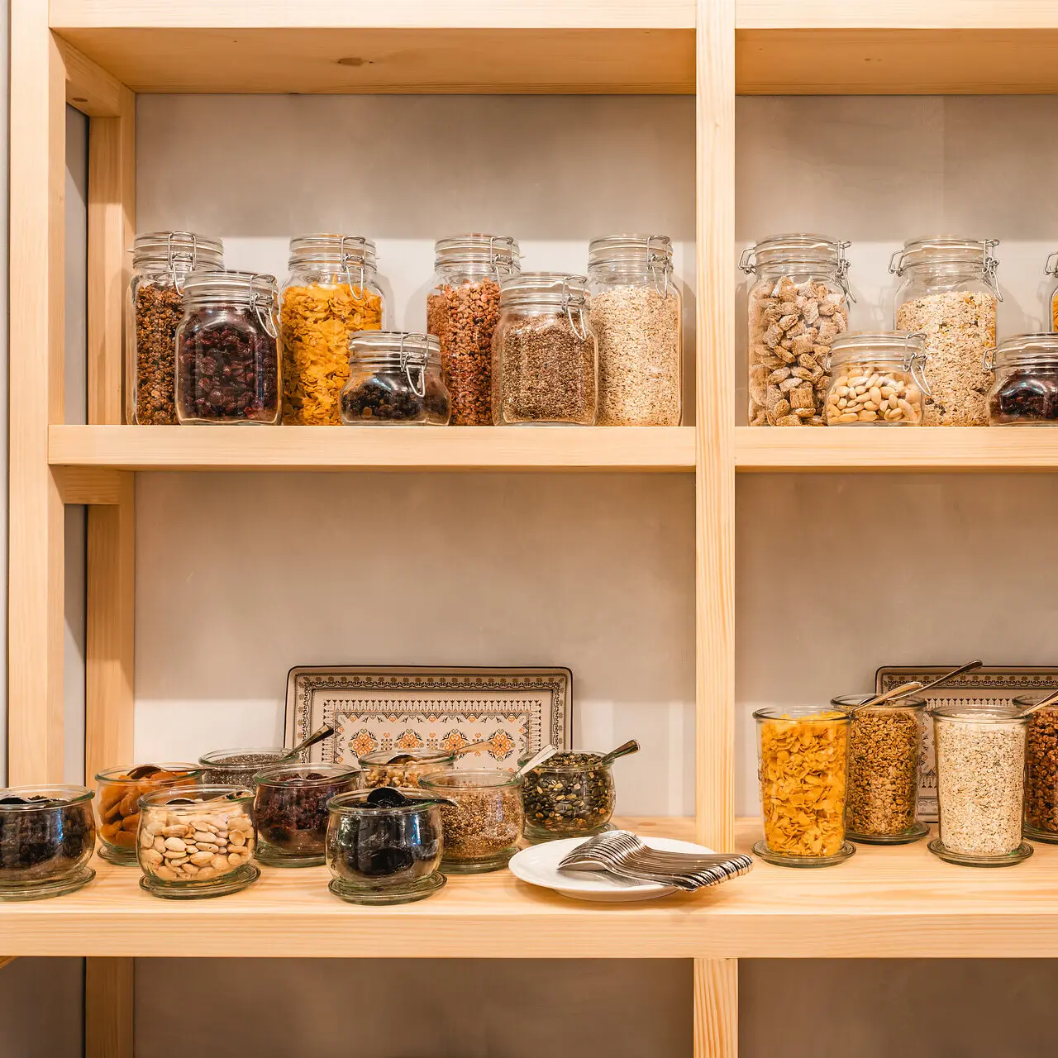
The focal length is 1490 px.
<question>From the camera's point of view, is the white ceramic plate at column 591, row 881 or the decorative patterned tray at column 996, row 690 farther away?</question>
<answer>The decorative patterned tray.</answer>
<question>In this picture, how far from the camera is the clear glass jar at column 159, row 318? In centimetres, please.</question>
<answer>163 centimetres.</answer>
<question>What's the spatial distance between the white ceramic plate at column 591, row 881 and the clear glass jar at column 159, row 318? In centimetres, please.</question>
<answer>77 centimetres.</answer>
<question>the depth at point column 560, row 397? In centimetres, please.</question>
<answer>158 centimetres.</answer>
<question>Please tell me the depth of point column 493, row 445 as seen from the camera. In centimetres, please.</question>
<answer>156 centimetres.</answer>
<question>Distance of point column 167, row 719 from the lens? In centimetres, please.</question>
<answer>182 centimetres.</answer>
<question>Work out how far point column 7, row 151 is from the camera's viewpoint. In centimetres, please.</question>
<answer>160 centimetres.</answer>
